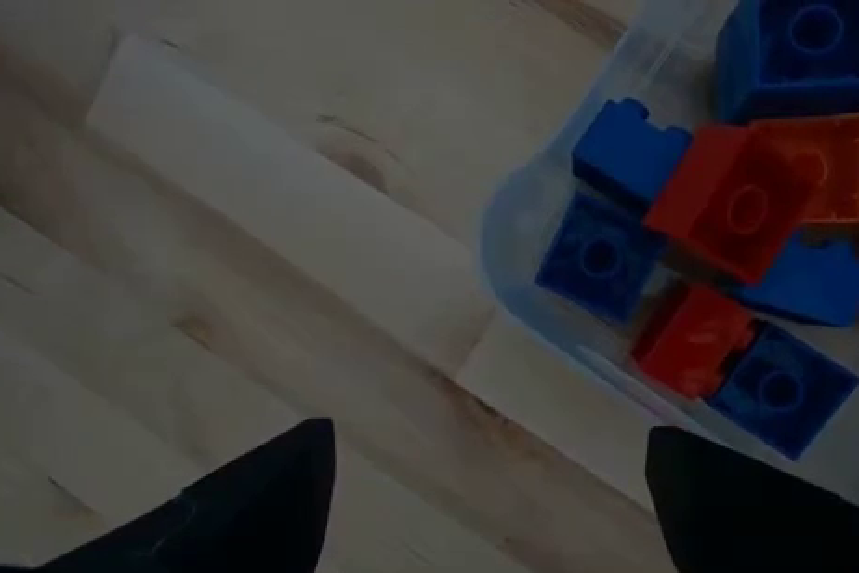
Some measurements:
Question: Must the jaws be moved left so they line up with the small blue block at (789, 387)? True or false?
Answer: false

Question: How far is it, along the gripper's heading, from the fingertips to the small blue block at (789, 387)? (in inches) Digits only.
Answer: 2.9

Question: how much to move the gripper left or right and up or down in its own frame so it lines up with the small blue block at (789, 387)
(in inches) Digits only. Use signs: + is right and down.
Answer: 3.9, 1.0

